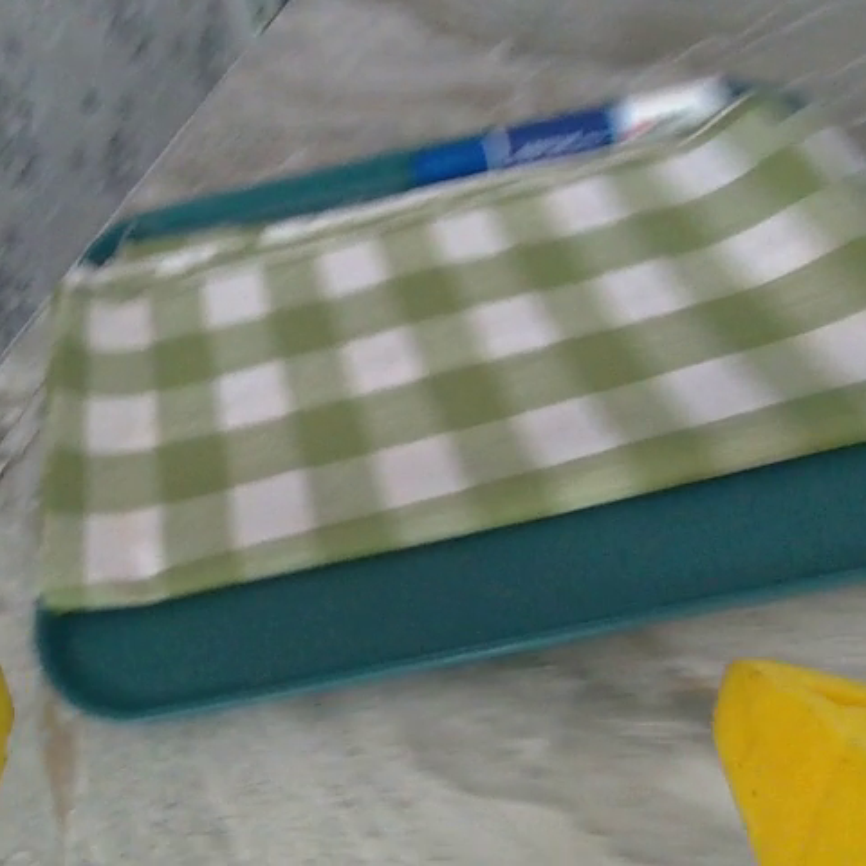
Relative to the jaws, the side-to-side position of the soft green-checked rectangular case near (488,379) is 1.7 inches to the right.
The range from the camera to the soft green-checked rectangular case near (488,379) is 9.5 inches.
